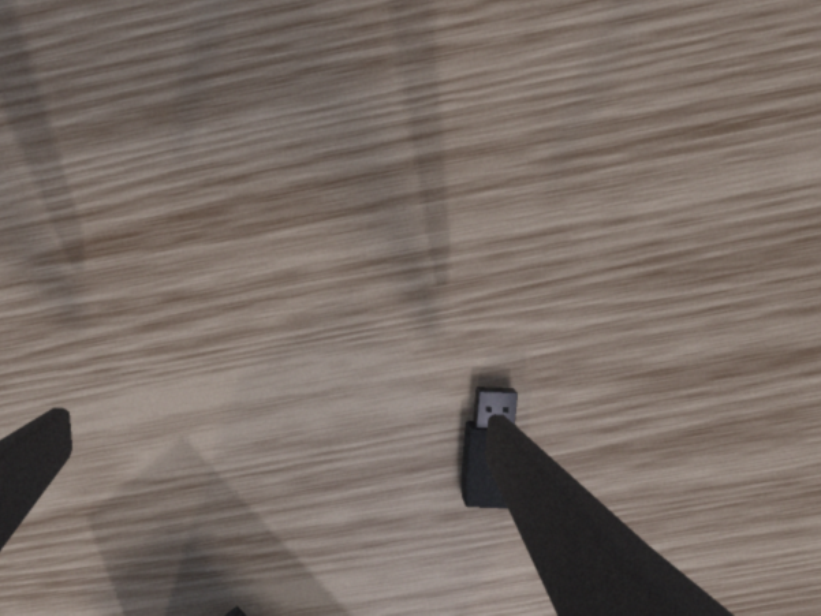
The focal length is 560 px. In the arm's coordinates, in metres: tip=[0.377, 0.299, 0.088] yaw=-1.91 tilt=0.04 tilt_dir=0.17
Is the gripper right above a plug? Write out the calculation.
Plug: pixel (474, 444)
Going straight down, the gripper lands at: (291, 383)
Error right in the picture ≈ 0.058 m
Error up in the picture ≈ -0.016 m
Picture right, in the arm's axes = (cos(yaw), sin(yaw)) = (cos(-1.91), sin(-1.91)) = (-0.333, -0.943)
Picture up, in the arm's axes = (-sin(yaw), cos(yaw)) = (0.943, -0.333)
Move = error right · picture right + error up · picture up = 0.058 · (-0.333, -0.943) + (-0.016) · (0.943, -0.333) = (-0.034, -0.049) m
Goal = tip + move = (0.377, 0.299) + (-0.034, -0.049) = (0.343, 0.250) m
Distance to move = √((-0.034)² + (-0.049)²) = 0.060 m
Lined up (within 0.02 m)? 0.060 ≥ 0.02, so no
